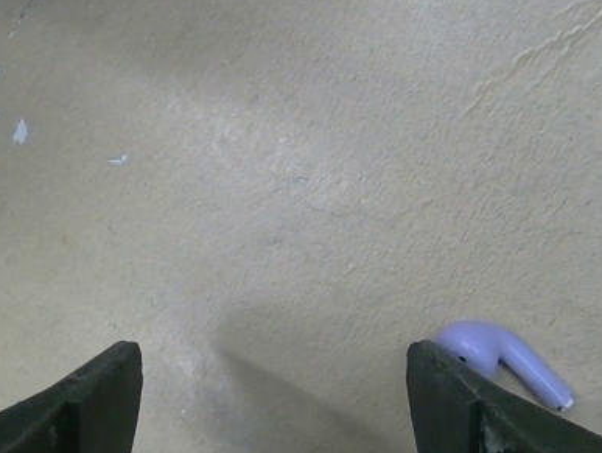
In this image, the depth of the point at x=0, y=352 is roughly 190 mm.
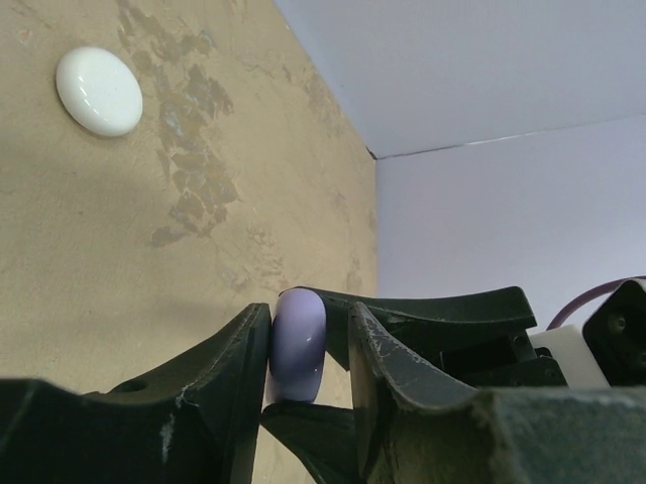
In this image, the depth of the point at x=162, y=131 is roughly 287 mm.
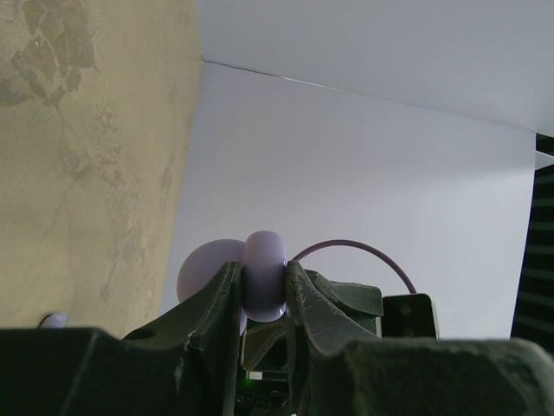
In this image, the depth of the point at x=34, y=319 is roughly 224 mm.
